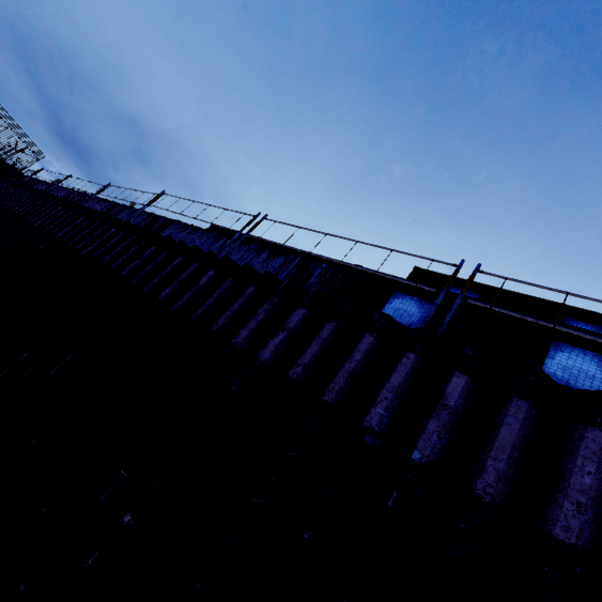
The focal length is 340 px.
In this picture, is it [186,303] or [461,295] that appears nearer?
[461,295]

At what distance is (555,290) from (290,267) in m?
6.01

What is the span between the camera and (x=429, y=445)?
9.79 ft

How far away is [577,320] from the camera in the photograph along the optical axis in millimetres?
8379

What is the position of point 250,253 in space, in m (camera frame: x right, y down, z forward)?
(-1.49, -1.39, 9.95)

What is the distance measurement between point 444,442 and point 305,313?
2.13m

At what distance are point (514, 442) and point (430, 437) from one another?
636 mm

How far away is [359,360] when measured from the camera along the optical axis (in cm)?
374

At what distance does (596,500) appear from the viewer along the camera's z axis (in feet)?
8.17

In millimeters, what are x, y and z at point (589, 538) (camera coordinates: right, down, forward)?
(1943, 1598, 2391)

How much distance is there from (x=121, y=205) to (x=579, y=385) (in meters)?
17.3

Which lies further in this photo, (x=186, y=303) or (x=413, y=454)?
(x=186, y=303)

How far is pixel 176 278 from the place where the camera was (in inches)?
240

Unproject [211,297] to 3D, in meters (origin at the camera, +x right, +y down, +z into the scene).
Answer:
(-1.38, -0.05, 5.21)

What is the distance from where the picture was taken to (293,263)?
357 inches

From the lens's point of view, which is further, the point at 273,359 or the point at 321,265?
the point at 321,265

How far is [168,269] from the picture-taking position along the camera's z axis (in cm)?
610

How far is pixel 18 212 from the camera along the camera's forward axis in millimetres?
11538

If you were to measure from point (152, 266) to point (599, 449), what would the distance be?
6498 millimetres

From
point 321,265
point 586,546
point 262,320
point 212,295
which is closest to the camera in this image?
point 586,546

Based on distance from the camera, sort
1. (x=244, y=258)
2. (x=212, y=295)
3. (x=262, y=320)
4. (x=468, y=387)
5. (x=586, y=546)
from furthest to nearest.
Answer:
1. (x=244, y=258)
2. (x=212, y=295)
3. (x=262, y=320)
4. (x=468, y=387)
5. (x=586, y=546)

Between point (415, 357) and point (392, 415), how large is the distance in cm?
64

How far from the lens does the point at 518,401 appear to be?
3.00m
